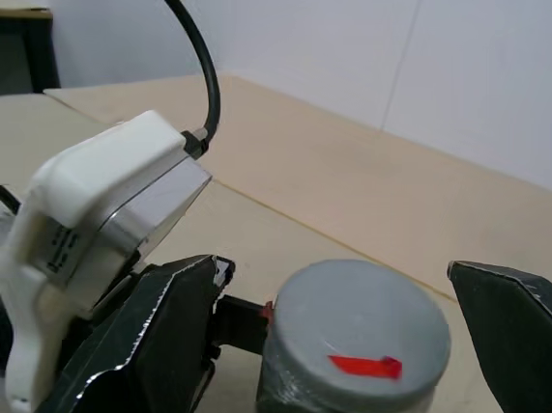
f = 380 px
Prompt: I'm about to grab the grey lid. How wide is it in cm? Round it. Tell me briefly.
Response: I'd put it at 5 cm.

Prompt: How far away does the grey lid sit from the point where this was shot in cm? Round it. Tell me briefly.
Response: 11 cm from the camera.

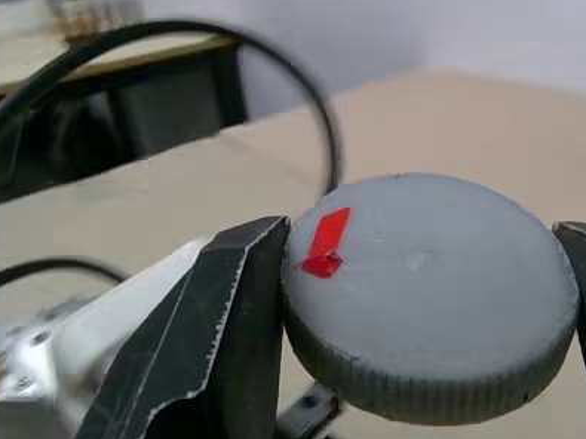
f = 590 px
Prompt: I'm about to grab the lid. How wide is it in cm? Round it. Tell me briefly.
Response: I'd put it at 4 cm.

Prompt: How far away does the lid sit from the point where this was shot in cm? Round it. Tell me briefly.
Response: 9 cm from the camera.

